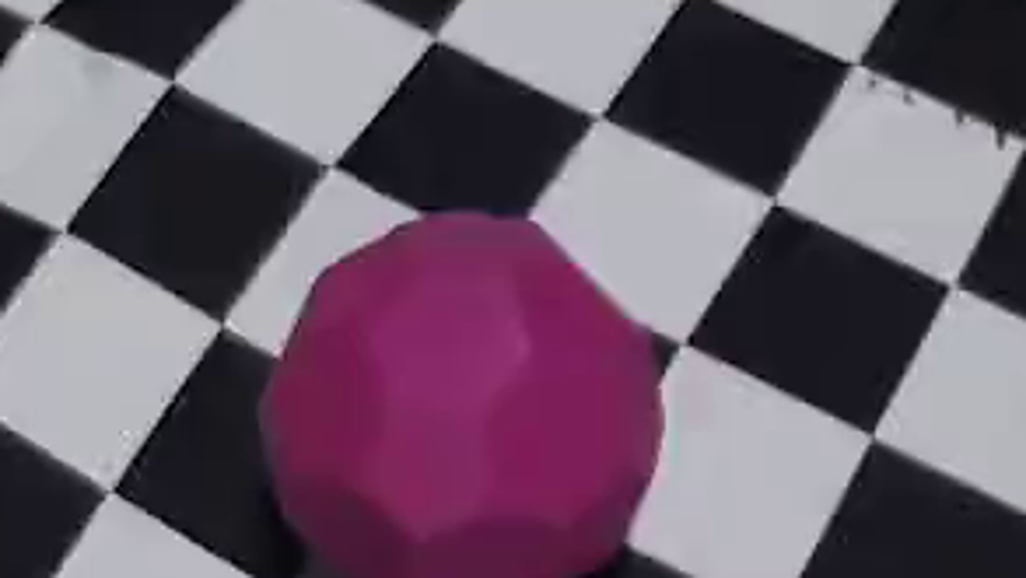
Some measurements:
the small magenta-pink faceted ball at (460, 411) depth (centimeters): 14.6
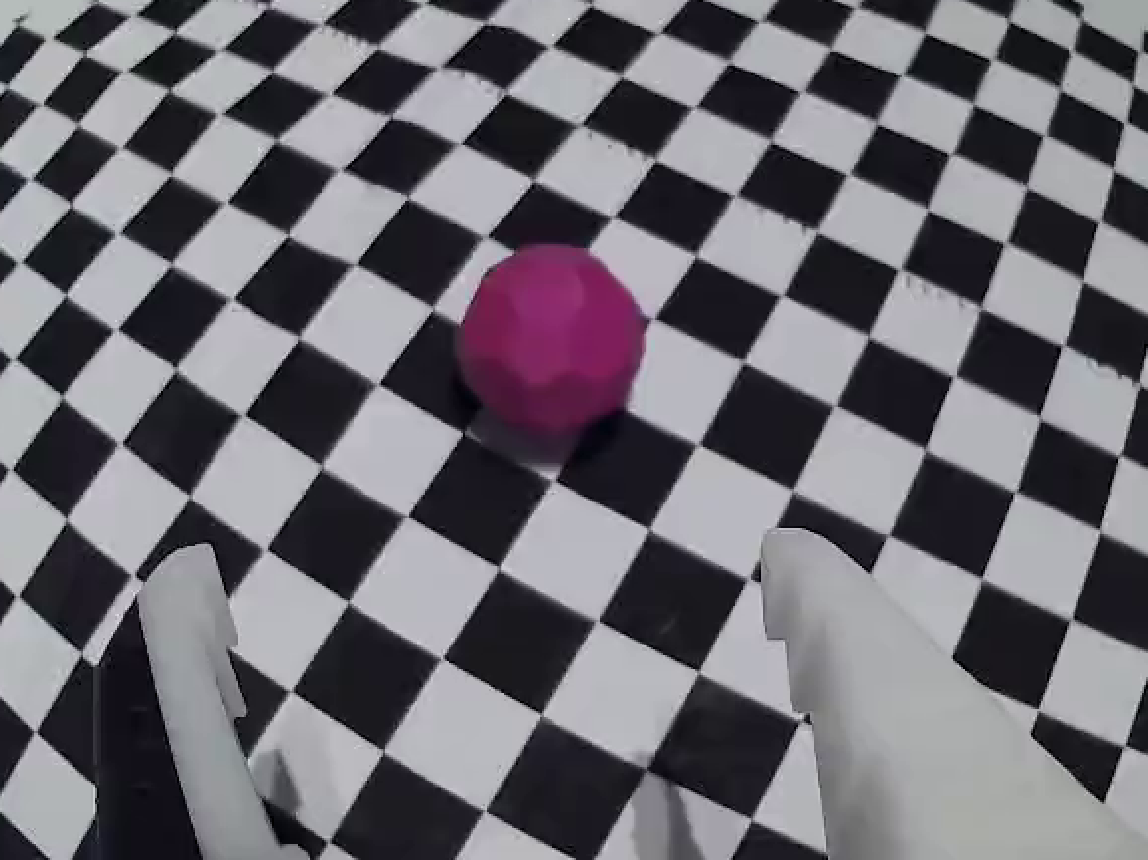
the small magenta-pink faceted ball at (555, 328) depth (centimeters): 18.2
